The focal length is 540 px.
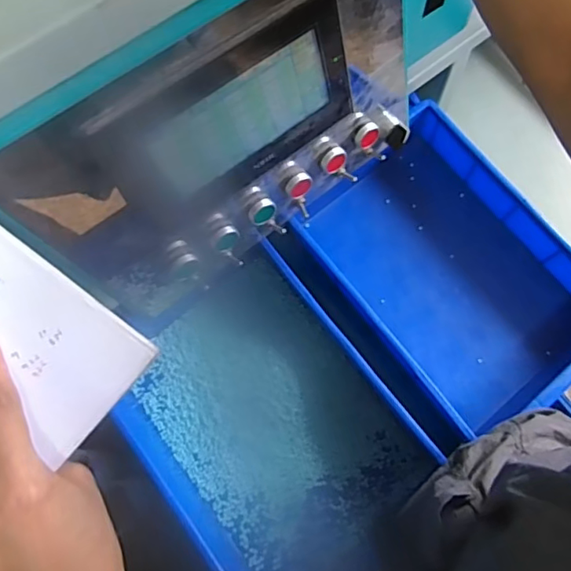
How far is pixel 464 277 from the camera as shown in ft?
2.525

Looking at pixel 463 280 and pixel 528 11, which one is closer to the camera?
pixel 528 11

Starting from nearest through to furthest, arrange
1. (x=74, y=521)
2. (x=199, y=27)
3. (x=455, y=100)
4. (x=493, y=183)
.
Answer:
1. (x=74, y=521)
2. (x=199, y=27)
3. (x=493, y=183)
4. (x=455, y=100)

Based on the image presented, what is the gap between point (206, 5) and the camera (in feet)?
1.123

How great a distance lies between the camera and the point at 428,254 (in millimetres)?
776

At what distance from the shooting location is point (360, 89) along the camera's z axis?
1.594 feet

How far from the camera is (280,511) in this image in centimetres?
75.0

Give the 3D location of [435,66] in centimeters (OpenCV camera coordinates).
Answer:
(20.9, -30.6, 70.0)

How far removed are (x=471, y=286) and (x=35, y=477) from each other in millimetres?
622

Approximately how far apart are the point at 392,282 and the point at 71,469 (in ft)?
1.753

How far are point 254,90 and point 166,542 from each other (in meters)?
0.590

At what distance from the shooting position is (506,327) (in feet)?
2.446

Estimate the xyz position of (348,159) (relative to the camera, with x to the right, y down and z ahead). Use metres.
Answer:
(0.069, -0.136, 0.557)

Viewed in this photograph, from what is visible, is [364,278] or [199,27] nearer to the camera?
[199,27]

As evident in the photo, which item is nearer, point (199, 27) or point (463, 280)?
point (199, 27)

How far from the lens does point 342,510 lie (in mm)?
731

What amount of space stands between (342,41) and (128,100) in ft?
0.587

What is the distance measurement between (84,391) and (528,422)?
420mm

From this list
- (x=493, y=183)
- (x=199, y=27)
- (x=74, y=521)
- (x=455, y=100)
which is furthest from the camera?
(x=455, y=100)

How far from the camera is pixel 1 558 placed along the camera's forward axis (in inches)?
10.91

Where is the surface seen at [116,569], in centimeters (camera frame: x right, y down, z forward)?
(-8.2, 14.0, 31.2)

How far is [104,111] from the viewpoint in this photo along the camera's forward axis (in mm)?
360

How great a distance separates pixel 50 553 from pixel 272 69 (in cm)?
32.1
